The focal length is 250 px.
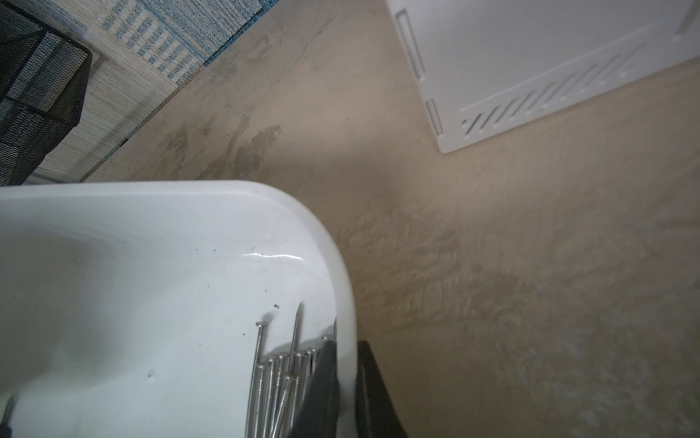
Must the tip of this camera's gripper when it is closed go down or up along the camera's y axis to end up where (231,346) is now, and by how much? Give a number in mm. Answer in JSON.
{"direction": "down", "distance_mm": 20}

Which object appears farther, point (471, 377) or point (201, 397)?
point (201, 397)

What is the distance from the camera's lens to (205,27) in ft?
1.151

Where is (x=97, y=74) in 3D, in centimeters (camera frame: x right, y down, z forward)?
(-39.9, -21.2, 39.3)

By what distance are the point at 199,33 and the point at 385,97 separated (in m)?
0.351

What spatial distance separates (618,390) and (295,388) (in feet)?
0.420

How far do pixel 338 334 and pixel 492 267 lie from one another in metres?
0.074

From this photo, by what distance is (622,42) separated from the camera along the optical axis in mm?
85

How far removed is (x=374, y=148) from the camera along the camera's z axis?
160 mm

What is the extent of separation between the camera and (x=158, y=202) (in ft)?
0.422

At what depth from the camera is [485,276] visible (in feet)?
0.357

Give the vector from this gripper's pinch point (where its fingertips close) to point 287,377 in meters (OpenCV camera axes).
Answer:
(-0.031, 0.027, 0.033)

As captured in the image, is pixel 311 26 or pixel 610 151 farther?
pixel 311 26

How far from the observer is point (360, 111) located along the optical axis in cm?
17.5

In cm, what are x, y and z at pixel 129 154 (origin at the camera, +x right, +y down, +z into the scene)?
(-37.4, -10.0, 42.3)

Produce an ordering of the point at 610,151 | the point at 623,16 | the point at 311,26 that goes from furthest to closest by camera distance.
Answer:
the point at 311,26, the point at 610,151, the point at 623,16

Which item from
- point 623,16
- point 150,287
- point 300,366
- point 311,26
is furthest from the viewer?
point 311,26

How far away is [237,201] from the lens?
0.118m

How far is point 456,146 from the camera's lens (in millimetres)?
128

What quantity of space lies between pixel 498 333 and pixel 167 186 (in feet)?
0.538

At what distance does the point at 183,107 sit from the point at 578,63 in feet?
1.396

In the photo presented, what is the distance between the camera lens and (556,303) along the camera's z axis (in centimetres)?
9.4

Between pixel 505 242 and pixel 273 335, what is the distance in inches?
4.92

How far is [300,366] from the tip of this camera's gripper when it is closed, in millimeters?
47

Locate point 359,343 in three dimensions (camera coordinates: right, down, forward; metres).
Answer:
(0.005, 0.043, 0.090)

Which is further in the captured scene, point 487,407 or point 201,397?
point 201,397

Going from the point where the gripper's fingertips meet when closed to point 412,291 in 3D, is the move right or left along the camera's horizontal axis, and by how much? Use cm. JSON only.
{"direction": "right", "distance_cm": 3.3}
